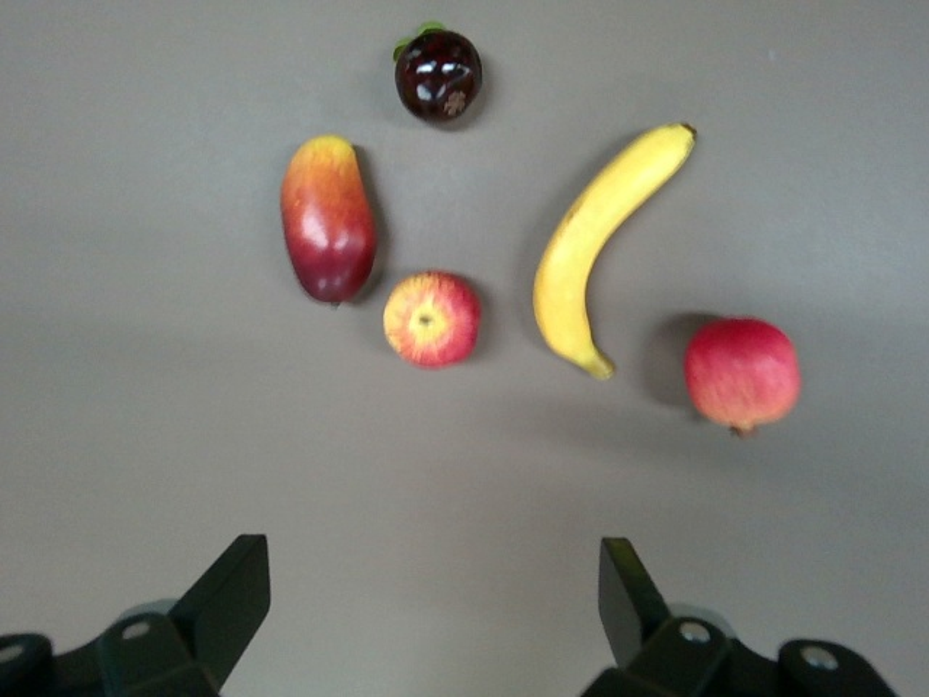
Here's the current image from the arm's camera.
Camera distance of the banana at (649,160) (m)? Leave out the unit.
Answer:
0.386
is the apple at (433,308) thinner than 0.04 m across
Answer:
no
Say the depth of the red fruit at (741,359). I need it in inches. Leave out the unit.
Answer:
14.7
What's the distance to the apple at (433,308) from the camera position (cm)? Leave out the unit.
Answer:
39.4
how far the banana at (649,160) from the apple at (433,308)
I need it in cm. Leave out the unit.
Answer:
18.1
